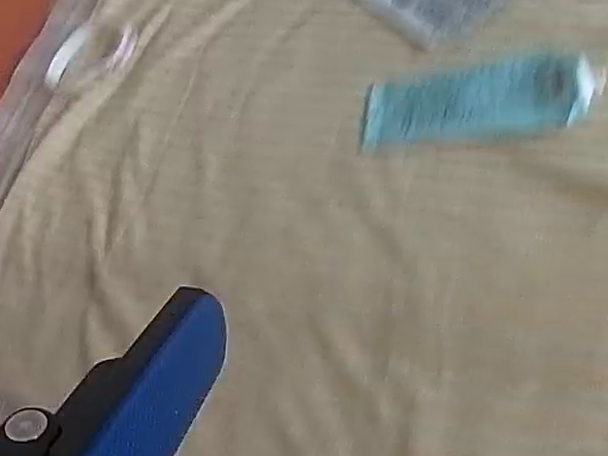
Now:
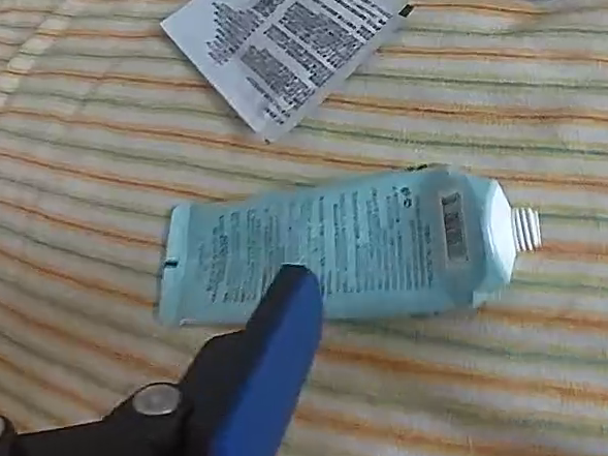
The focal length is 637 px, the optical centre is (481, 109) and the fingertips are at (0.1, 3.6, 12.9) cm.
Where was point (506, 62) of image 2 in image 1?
[580, 8]
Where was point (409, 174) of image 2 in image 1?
[531, 59]
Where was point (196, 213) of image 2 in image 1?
[390, 87]
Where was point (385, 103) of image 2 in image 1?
[510, 29]
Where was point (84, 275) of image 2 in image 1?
[299, 130]
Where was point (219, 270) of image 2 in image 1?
[409, 116]
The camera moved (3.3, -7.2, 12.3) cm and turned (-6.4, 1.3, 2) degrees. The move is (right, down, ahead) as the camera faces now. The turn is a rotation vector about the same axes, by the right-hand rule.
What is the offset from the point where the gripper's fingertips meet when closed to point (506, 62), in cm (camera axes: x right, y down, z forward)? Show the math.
Same point in image 1: (580, 8)
Lens distortion: small
Corrected for the turn = (580, 8) rotated by (6.4, -1.3, -2) degrees = (563, -69)
Disparity in y = -69 - 62 = -131 px
Pixels from centre = -69 - 109 = -178 px
Depth = (focal length * move down - pixels from centre * move ahead) / disparity = (637 * (-7.2) - (-178) * 12.3) / (-131) = (-4586.4 - (-2189.4)) / (-131) = -2397 / (-131) = 18.3 cm
Right of the camera = (x - centre x) * depth / focal length = (506 - 481) * 18.3 / 637 = 0.7 cm
Down from the camera = (y - centre y) * depth / focal length = (62 - 109) * 18.3 / 637 = -1.4 cm
From the fingertips = (right, down, depth) - fingertips = (0.7, -1.4, 18.3) - (0.1, 3.6, 12.9) = (0.6, -5.0, 5.4) cm
If I closed now, would that point be between the fingertips? no
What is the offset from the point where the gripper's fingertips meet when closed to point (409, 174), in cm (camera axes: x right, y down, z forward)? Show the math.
Same point in image 1: (531, 59)
Lens distortion: small
Corrected for the turn = (531, 59) rotated by (6.4, -1.3, -2) degrees = (514, -15)
Disparity in y = -15 - 174 = -189 px
Pixels from centre = -15 - 109 = -124 px
Depth = (focal length * move down - pixels from centre * move ahead) / disparity = (637 * (-7.2) - (-124) * 12.3) / (-189) = (-4586.4 - (-1525.2)) / (-189) = -3061.2 / (-189) = 16.2 cm
Right of the camera = (x - centre x) * depth / focal length = (409 - 481) * 16.2 / 637 = -1.8 cm
Down from the camera = (y - centre y) * depth / focal length = (174 - 109) * 16.2 / 637 = 1.7 cm
From the fingertips = (right, down, depth) - fingertips = (-1.8, 1.7, 16.2) - (0.1, 3.6, 12.9) = (-1.9, -1.9, 3.3) cm
If I closed now, would that point be between the fingertips? no
